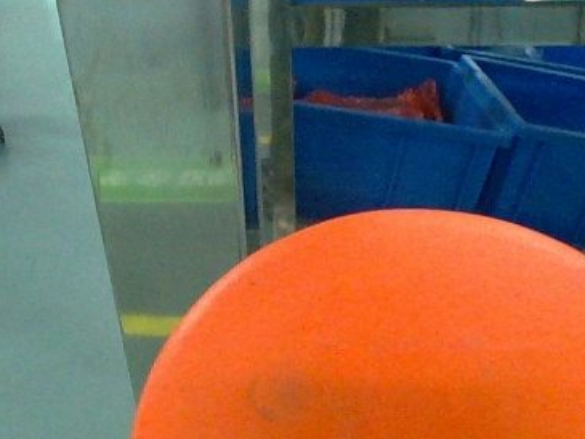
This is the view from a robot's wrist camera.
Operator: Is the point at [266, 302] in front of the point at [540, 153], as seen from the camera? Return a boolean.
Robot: true
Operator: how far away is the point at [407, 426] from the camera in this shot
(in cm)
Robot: 6.5 cm
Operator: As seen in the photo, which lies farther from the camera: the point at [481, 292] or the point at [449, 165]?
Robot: the point at [449, 165]
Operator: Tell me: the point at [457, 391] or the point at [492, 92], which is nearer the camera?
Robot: the point at [457, 391]
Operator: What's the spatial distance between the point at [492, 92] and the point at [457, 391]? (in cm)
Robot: 96.1 cm
